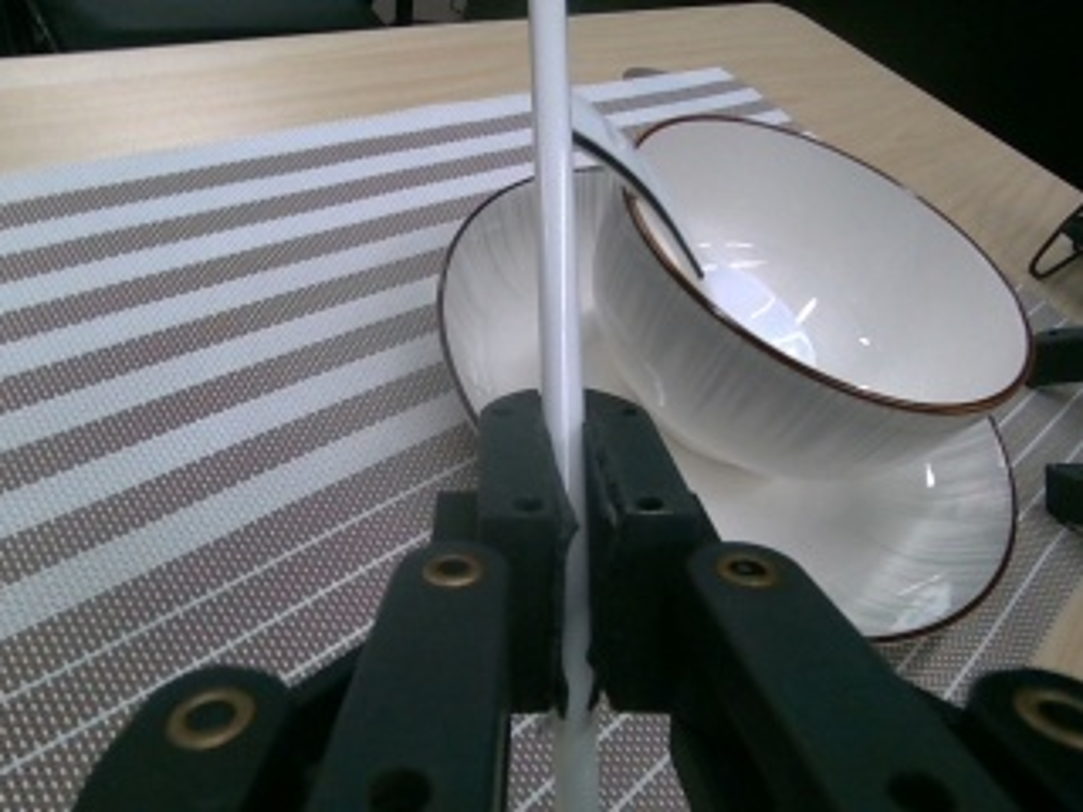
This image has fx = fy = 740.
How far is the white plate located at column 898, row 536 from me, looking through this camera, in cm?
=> Approx. 21.8 cm.
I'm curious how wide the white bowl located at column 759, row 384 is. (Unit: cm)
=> Approx. 9.5 cm.
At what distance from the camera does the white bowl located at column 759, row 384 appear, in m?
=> Approx. 0.159 m.
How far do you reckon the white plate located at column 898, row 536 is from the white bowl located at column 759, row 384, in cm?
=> Approx. 9.7 cm.
